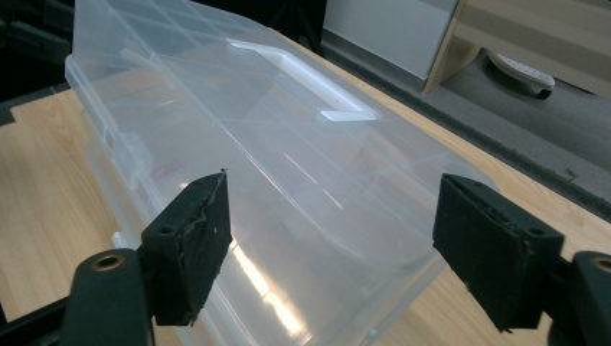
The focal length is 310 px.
Give me the range from the camera to the spot at pixel (x=103, y=212).
1.3 feet
ok so the spot at pixel (x=74, y=221) and the spot at pixel (x=513, y=88), which one is further away from the camera in this shot
The spot at pixel (x=513, y=88)
Which has the lower depth value, the spot at pixel (x=67, y=241) or the spot at pixel (x=555, y=120)?
The spot at pixel (x=67, y=241)
How much is the distance from the spot at pixel (x=74, y=221) to the spot at pixel (x=494, y=114)?
5.5 feet
Checking: how far is the spot at pixel (x=494, y=114) from my camera right now?
4.9 feet
Estimate how far from the lens the spot at pixel (x=532, y=152) is.
4.4 feet
